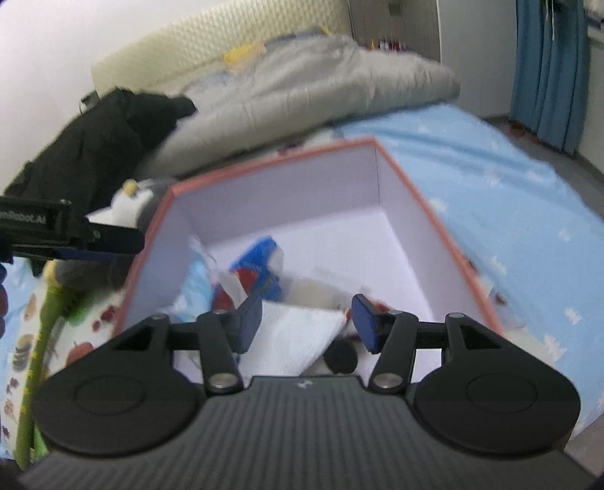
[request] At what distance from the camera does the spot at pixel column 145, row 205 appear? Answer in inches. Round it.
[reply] 16 in.
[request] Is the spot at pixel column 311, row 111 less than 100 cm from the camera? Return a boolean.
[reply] true
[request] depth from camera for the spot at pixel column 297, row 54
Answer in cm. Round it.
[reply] Roughly 102 cm.
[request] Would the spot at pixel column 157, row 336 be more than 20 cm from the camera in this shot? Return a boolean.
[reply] false
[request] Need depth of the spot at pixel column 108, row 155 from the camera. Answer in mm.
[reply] About 479 mm from the camera.
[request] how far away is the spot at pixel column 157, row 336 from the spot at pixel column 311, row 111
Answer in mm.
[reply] Estimated: 628 mm.
